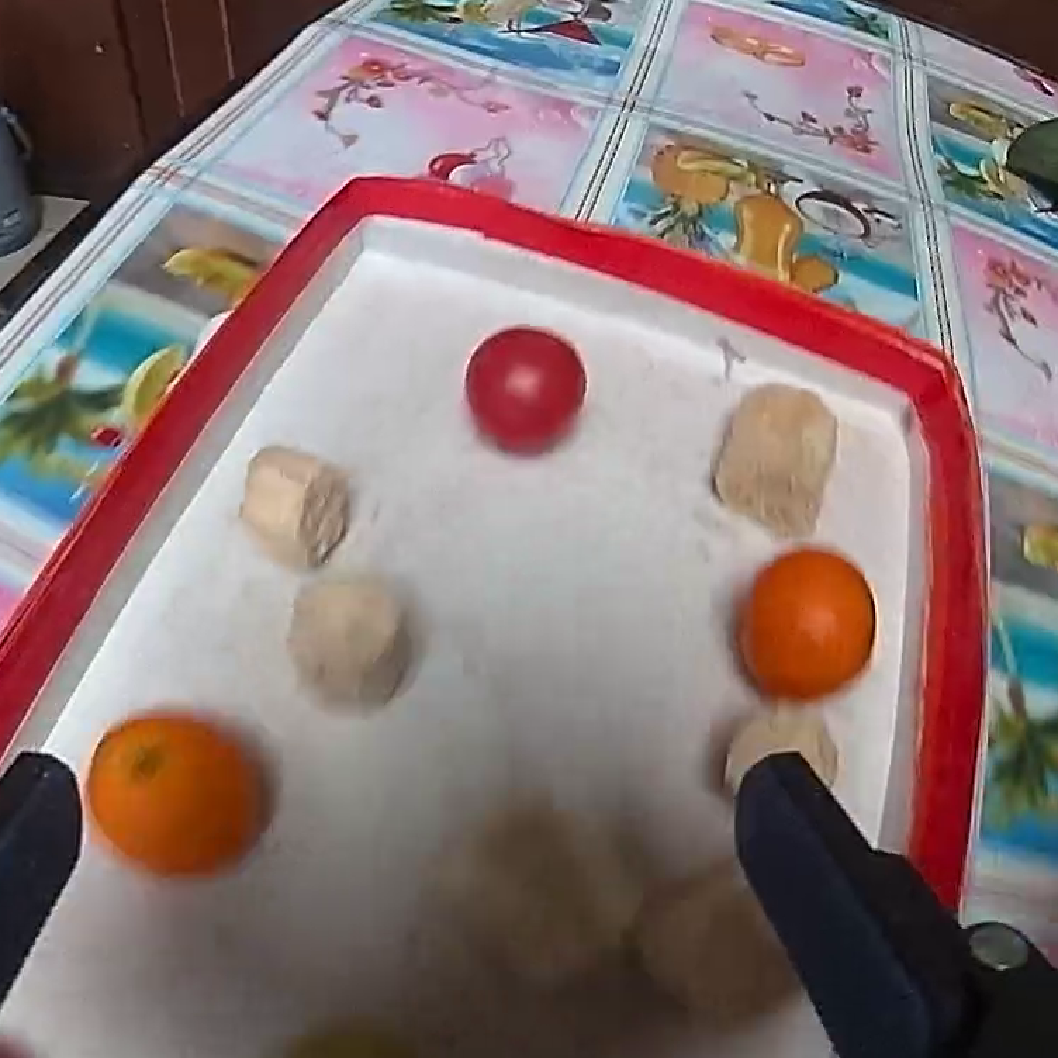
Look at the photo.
If the photo were rotated 180 degrees, which side of the red tomato at (524, 379) would the orange at (805, 632) be on, left or right? left
Compared with panning right, does panning the camera left carry less or more chance of the orange at (805, 632) blocking the middle of the view? less
